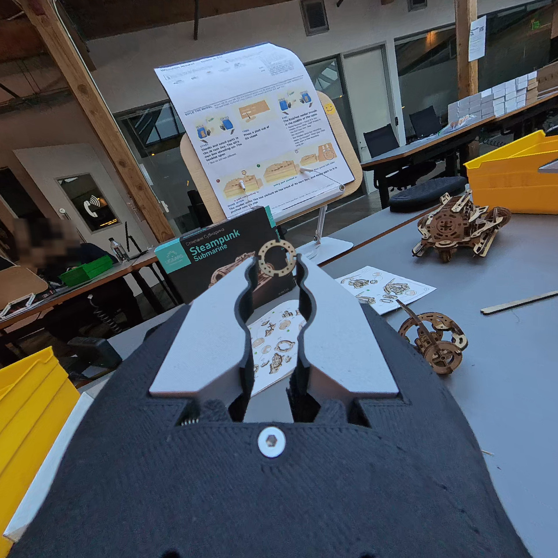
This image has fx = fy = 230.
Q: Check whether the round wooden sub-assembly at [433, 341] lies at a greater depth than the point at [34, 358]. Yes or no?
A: No.
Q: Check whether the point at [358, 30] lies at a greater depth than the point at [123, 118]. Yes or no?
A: Yes.
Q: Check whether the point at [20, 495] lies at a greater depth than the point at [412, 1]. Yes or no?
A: No.
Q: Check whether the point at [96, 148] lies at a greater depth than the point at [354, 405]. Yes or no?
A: Yes.
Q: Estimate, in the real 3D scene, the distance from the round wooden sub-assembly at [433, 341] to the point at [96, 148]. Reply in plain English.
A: My estimate is 4.93 meters.
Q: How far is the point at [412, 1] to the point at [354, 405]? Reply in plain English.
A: I'd say 6.79 meters.
